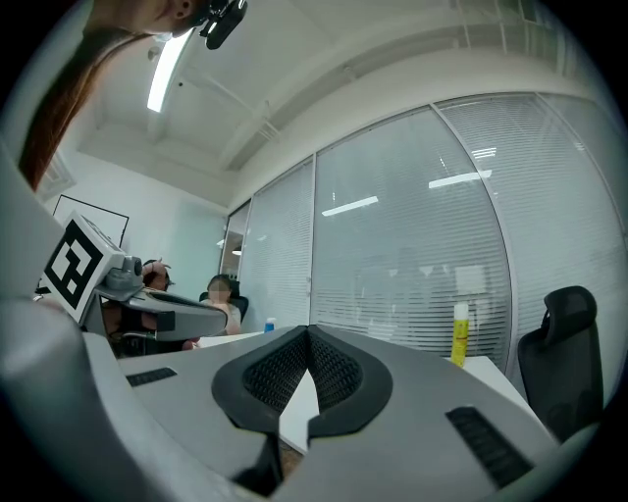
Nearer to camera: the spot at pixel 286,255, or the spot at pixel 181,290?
I'd say the spot at pixel 286,255.

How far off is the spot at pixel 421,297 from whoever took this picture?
It's about 55.2 centimetres away.

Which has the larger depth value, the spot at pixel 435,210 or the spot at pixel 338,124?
The spot at pixel 338,124 is the farther one.

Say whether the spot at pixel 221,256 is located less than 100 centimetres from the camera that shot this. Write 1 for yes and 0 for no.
0

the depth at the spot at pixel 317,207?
Looks like 108.3 centimetres.

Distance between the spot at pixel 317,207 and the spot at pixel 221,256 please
Looks like 202.4 centimetres.

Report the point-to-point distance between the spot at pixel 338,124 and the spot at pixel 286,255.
Close to 134.2 centimetres.

